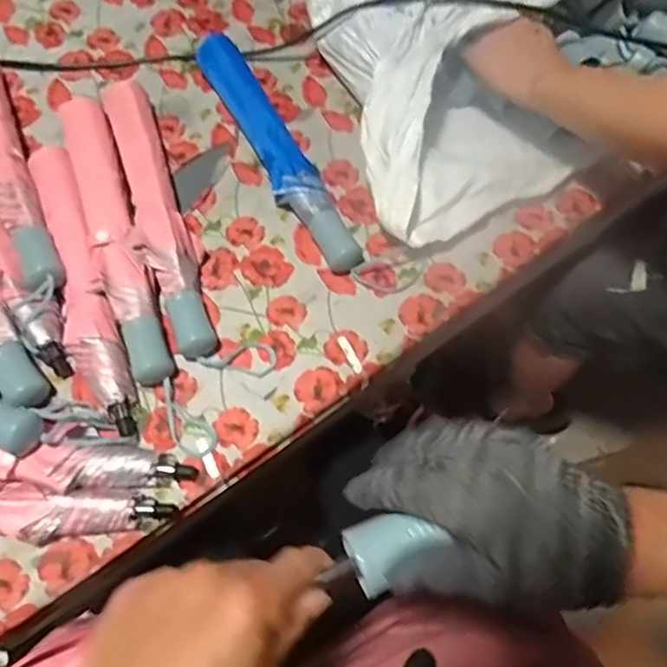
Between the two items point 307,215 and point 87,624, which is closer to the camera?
point 87,624

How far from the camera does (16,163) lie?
619 millimetres

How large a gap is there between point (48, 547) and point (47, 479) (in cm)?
6.6

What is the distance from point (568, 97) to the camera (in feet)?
1.80

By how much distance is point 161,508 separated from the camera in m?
0.51

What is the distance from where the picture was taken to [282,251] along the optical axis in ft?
2.09

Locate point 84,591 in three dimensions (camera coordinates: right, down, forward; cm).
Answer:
(-22.5, 23.3, 52.4)

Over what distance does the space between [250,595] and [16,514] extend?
1.043 feet

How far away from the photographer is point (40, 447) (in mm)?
508

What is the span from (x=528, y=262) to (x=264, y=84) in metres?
0.40

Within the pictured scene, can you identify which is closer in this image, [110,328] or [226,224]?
[110,328]

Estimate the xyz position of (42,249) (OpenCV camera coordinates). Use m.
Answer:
(-0.290, -0.084, 0.580)

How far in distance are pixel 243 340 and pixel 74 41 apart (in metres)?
0.50

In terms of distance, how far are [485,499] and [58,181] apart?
560 mm

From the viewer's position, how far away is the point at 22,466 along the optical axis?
50.3cm

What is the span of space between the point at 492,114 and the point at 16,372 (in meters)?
0.60

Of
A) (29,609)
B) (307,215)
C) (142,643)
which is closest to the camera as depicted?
(142,643)

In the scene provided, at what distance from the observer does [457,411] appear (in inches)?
49.74

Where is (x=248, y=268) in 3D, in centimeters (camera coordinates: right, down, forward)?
(-9.2, -7.1, 62.7)

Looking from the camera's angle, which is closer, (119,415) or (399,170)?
(119,415)

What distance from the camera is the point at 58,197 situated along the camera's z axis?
0.62m

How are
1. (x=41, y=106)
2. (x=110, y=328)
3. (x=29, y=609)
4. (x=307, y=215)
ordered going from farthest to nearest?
(x=41, y=106)
(x=307, y=215)
(x=110, y=328)
(x=29, y=609)

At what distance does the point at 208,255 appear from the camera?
63.2 centimetres
